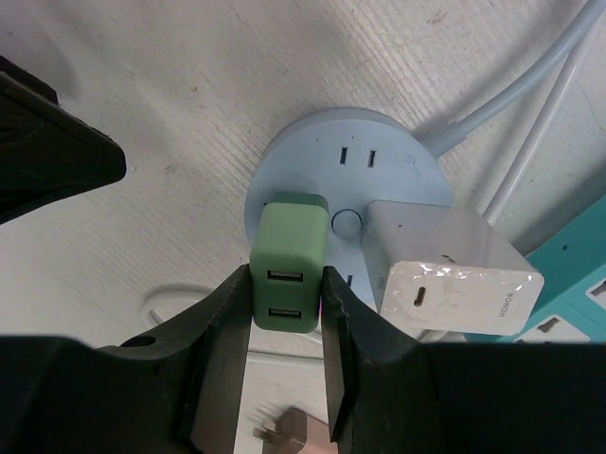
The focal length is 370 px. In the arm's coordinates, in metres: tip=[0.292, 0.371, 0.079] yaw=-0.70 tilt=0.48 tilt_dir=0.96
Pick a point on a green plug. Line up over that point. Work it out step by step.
Green plug: pixel (289, 248)
Spot straight below the gripper: (287, 273)
Gap right in the image: about 0.002 m
Gap up in the image: about 0.020 m
Image right, in the arm's axes = (cos(yaw), sin(yaw)) = (cos(-0.70), sin(-0.70)) = (0.765, -0.644)
Image up, in the arm's axes = (-sin(yaw), cos(yaw)) = (0.644, 0.765)
Move = gap right * image right + gap up * image up = 0.002 * (0.765, -0.644) + 0.020 * (0.644, 0.765) = (0.014, 0.014) m
New position = tip + move = (0.292, 0.371) + (0.014, 0.014) = (0.306, 0.385) m
Length of the move = sqrt(0.014^2 + 0.014^2) = 0.01980 m
Already lined up (within 0.02 m)? 0.01980 < 0.02, so yes
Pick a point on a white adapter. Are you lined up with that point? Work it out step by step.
White adapter: pixel (445, 273)
Spot straight below the gripper: (287, 273)
Gap right in the image: about 0.056 m
Gap up in the image: about 0.012 m
Image right, in the arm's axes = (cos(yaw), sin(yaw)) = (cos(-0.70), sin(-0.70)) = (0.765, -0.644)
Image up, in the arm's axes = (-sin(yaw), cos(yaw)) = (0.644, 0.765)
Move = gap right * image right + gap up * image up = 0.056 * (0.765, -0.644) + 0.012 * (0.644, 0.765) = (0.051, -0.027) m
New position = tip + move = (0.292, 0.371) + (0.051, -0.027) = (0.343, 0.344) m
Length of the move = sqrt(0.051^2 + (-0.027)^2) = 0.058 m
Lined up (within 0.02 m)? 0.058 >= 0.02, so no
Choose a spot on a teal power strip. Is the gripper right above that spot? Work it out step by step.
Teal power strip: pixel (569, 312)
Spot straight below the gripper: (287, 273)
Gap right in the image: about 0.136 m
Gap up in the image: about -0.033 m
Image right, in the arm's axes = (cos(yaw), sin(yaw)) = (cos(-0.70), sin(-0.70)) = (0.765, -0.644)
Image up, in the arm's axes = (-sin(yaw), cos(yaw)) = (0.644, 0.765)
Move = gap right * image right + gap up * image up = 0.136 * (0.765, -0.644) + (-0.033) * (0.644, 0.765) = (0.083, -0.113) m
New position = tip + move = (0.292, 0.371) + (0.083, -0.113) = (0.375, 0.258) m
Length of the move = sqrt(0.083^2 + (-0.113)^2) = 0.140 m
Lined up (within 0.02 m)? 0.140 >= 0.02, so no
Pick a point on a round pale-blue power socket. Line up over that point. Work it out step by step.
Round pale-blue power socket: pixel (354, 156)
Spot straight below the gripper: (287, 273)
Gap right in the image: about 0.028 m
Gap up in the image: about 0.040 m
Image right, in the arm's axes = (cos(yaw), sin(yaw)) = (cos(-0.70), sin(-0.70)) = (0.765, -0.644)
Image up, in the arm's axes = (-sin(yaw), cos(yaw)) = (0.644, 0.765)
Move = gap right * image right + gap up * image up = 0.028 * (0.765, -0.644) + 0.040 * (0.644, 0.765) = (0.047, 0.013) m
New position = tip + move = (0.292, 0.371) + (0.047, 0.013) = (0.339, 0.384) m
Length of the move = sqrt(0.047^2 + 0.013^2) = 0.049 m
Already lined up (within 0.02 m)? 0.049 >= 0.02, so no
